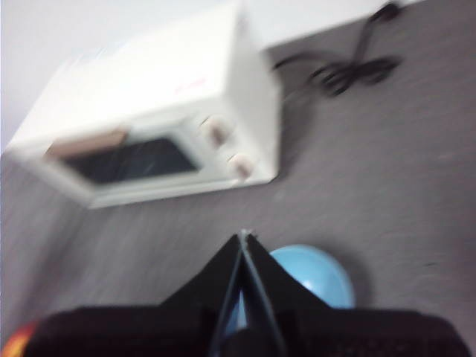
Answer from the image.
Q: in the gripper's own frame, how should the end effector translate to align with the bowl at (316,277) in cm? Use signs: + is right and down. (8.5, 17.7)
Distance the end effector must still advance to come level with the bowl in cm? 20.6
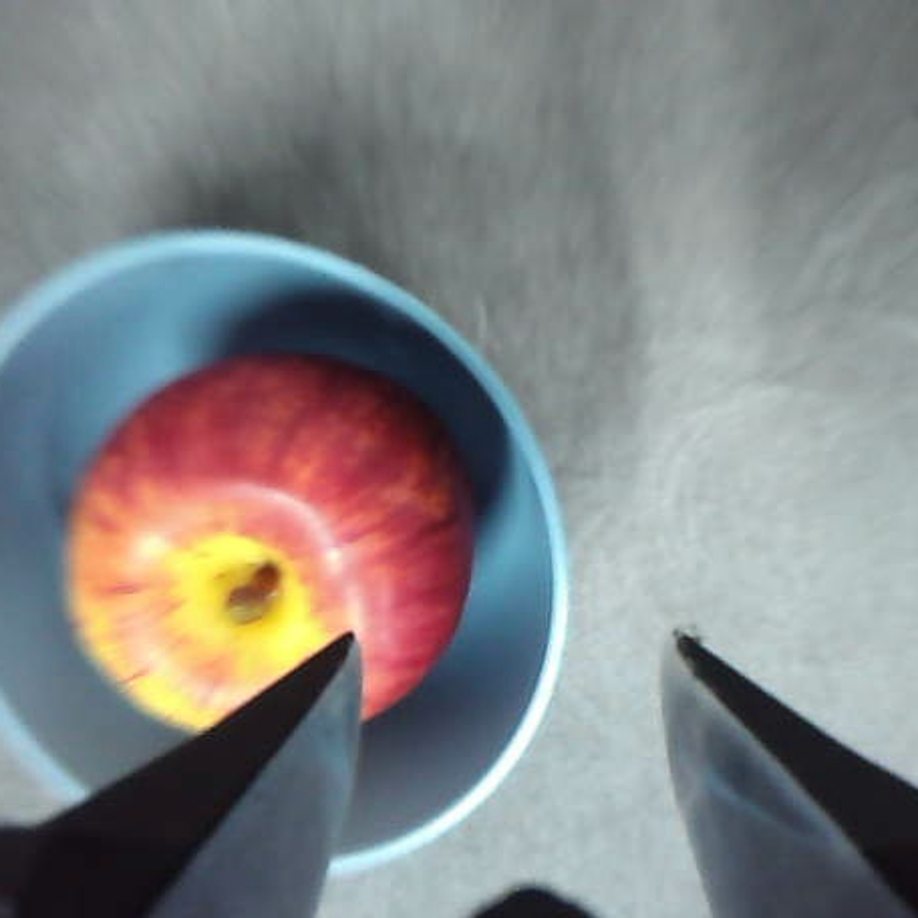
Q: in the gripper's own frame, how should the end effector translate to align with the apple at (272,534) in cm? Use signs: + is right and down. (-4.3, -0.6)
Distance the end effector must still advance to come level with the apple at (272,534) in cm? 3.1
